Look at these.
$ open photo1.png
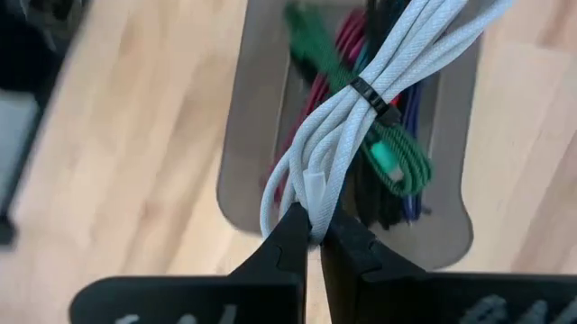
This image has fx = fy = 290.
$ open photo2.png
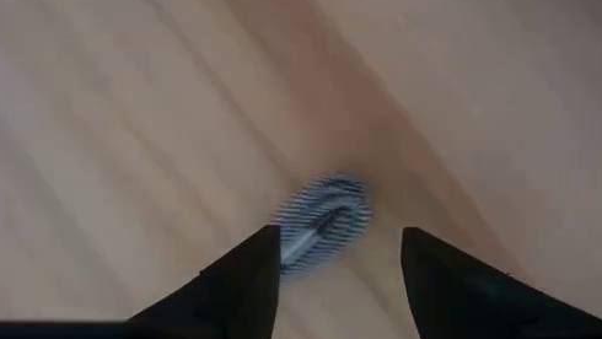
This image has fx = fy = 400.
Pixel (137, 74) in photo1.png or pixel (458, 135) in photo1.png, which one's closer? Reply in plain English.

Looks like pixel (458, 135) in photo1.png.

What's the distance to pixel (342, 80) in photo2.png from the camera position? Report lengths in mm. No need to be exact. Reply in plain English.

Roughly 153 mm.

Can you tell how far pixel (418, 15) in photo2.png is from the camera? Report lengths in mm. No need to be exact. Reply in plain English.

Looks like 145 mm.

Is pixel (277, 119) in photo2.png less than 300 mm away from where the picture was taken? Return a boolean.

True

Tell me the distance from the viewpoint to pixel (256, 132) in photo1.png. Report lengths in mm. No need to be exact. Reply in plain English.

The camera is 257 mm from pixel (256, 132) in photo1.png.

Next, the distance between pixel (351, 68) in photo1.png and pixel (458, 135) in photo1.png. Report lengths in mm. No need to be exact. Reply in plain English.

My estimate is 98 mm.

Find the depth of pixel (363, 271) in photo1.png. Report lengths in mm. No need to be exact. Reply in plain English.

61 mm or so.

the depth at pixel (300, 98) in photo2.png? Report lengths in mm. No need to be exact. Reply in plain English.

It's 157 mm away.

